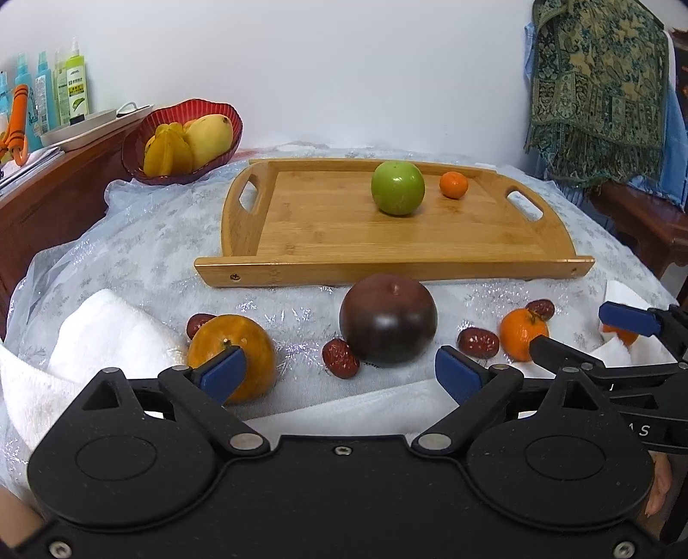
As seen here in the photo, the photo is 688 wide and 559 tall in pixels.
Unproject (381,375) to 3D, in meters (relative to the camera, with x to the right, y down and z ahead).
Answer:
(0.025, 0.067, 0.197)

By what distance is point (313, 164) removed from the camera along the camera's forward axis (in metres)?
0.43

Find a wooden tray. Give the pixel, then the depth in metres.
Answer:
(344, 241), 0.294 metres

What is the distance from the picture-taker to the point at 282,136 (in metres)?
0.69

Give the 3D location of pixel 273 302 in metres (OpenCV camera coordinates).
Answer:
(-0.051, 0.024, 0.237)

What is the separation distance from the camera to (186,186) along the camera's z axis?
417 millimetres

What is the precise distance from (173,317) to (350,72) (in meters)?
0.63

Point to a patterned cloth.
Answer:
(598,86)

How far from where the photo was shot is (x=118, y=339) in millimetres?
163

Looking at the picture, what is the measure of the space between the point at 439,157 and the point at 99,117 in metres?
0.68

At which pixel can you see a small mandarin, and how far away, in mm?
[454,185], 373 mm

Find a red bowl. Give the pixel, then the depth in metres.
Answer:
(181, 142), 0.395 metres

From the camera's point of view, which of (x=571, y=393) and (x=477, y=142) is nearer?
(x=571, y=393)

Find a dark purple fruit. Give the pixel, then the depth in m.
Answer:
(388,325), 0.186 m

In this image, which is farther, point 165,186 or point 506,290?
point 165,186

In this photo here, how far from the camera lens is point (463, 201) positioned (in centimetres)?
38.6

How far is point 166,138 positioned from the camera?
370 mm

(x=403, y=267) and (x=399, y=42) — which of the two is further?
(x=399, y=42)

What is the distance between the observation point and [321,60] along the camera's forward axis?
23.20 inches

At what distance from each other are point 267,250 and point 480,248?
0.20 metres

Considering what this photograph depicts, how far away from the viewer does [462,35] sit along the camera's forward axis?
0.56 meters

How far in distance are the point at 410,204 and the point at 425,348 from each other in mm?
172

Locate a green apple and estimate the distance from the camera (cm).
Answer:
(398, 188), 31.1 cm
